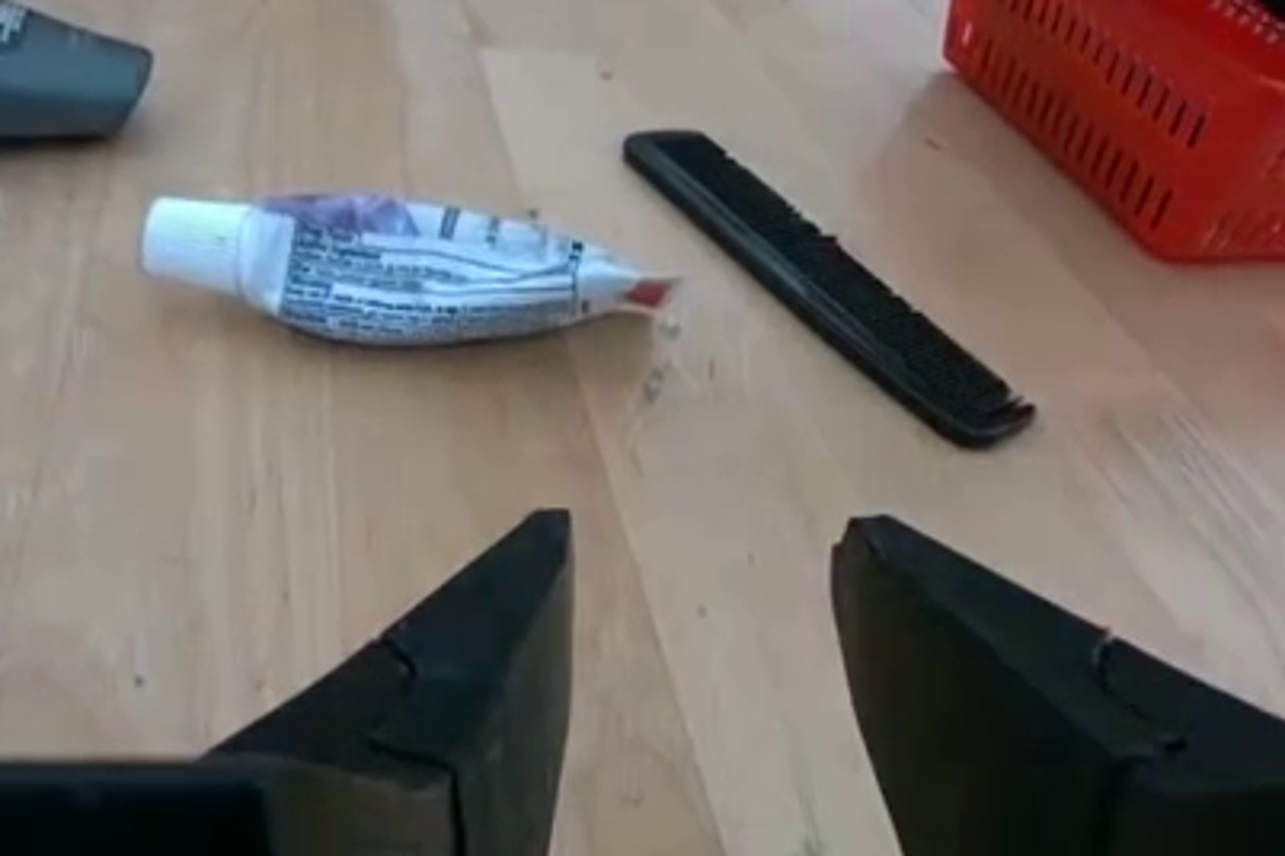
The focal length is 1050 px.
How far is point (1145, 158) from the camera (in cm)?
27.8
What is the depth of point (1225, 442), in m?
0.226
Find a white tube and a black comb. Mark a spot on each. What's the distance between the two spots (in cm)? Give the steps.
White tube: pixel (385, 266), depth ≈ 19.6 cm
Black comb: pixel (829, 289), depth ≈ 23.7 cm
Offset across the image ≈ 9.2 cm
Depth offset = 23.7 - 19.6 = 4.1 cm
Distance = sqrt(offset across the image^2 + depth offset^2) = sqrt(9.2^2 + 4.1^2) = 10.1 cm
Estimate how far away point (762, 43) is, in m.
0.356
